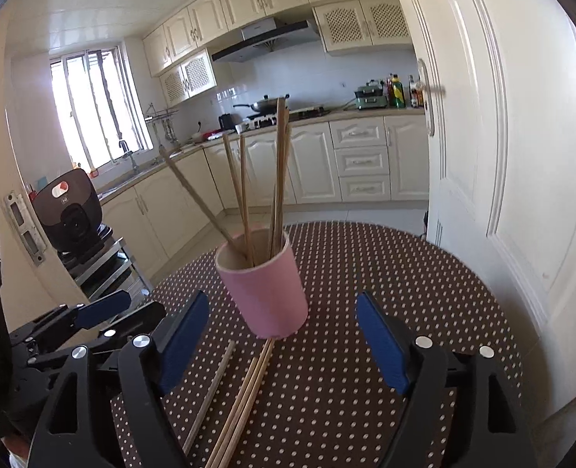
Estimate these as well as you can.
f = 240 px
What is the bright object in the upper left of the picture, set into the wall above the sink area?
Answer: A window
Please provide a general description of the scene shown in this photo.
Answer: The photo shows a kitchen with pale cabinets along the far walls and a bright window on the left. In the foreground, a pink cup holding several sticks stands on a dark, dotted surface, with more sticks lying beside it. Black gripper parts are visible along the lower edge of the view.
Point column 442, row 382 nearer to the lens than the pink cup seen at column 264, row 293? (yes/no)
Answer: yes
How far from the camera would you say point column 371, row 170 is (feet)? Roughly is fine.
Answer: 5 ft
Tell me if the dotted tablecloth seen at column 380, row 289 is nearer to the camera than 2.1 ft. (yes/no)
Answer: yes
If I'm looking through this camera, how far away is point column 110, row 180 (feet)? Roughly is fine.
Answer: 5 ft
